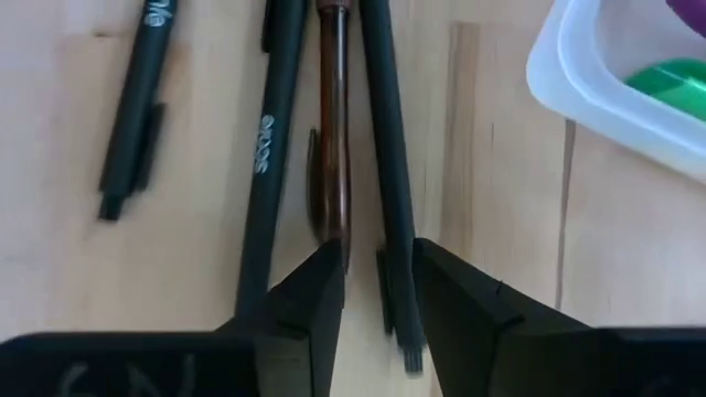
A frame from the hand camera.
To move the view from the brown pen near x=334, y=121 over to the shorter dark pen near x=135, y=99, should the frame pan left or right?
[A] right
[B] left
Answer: B
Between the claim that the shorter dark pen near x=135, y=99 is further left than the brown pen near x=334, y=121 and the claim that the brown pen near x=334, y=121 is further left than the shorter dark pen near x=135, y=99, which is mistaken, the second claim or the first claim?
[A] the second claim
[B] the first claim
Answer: A
